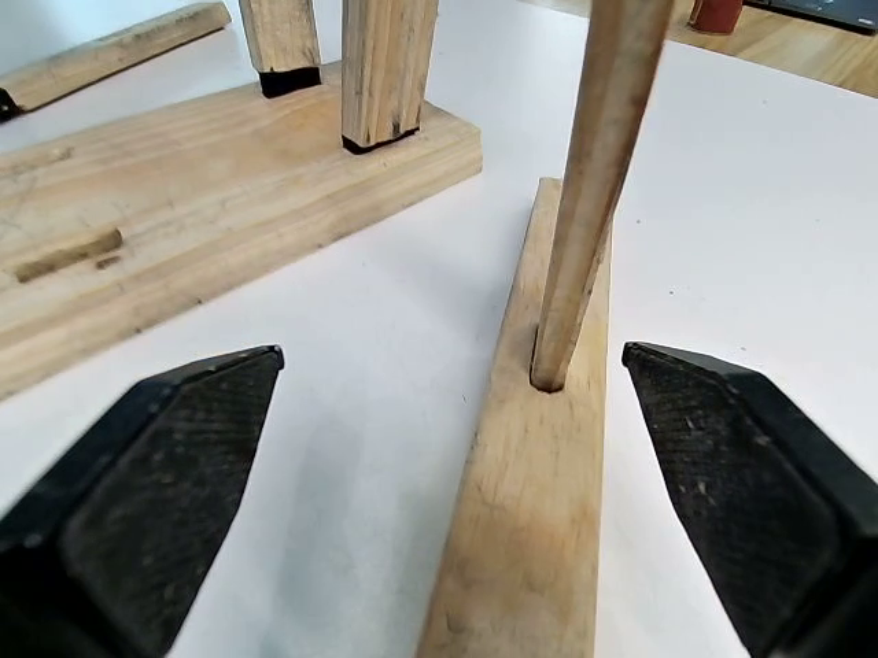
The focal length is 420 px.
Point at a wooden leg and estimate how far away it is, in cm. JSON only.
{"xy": [388, 33], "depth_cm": 17.5}
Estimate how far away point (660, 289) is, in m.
0.18
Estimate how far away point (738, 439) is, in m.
0.06
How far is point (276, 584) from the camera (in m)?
0.11
